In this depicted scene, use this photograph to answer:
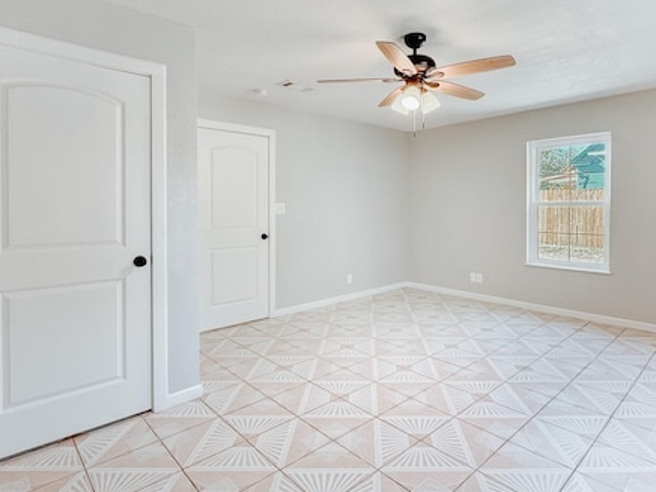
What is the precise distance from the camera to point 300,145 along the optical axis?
499cm

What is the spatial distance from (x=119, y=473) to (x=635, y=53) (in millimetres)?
4163

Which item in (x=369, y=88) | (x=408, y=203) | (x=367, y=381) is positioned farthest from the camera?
(x=408, y=203)

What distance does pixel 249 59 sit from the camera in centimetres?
331

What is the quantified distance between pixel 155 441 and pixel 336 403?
1.03 m

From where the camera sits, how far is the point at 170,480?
2.13m

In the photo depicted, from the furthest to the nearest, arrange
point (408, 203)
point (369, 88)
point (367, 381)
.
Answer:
point (408, 203)
point (369, 88)
point (367, 381)

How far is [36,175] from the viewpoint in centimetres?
229

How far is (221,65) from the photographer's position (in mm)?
3475

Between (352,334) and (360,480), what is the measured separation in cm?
222

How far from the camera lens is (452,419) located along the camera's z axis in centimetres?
256

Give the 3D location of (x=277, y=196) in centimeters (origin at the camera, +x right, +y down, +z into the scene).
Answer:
(-55, -57, 487)

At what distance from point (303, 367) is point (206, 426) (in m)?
0.98

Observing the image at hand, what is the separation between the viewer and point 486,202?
530cm

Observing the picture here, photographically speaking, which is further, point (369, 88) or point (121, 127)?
point (369, 88)

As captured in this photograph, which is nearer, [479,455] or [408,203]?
[479,455]

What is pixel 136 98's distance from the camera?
2.55 m

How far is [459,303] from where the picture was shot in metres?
5.39

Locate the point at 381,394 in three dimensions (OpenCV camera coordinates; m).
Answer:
(0.37, 0.98, 2.92)

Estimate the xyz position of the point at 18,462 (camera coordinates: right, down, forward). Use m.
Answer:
(-1.48, 1.04, 2.32)

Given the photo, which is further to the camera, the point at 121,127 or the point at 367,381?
the point at 367,381

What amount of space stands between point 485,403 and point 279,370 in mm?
1510

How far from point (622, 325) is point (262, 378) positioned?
11.7 ft
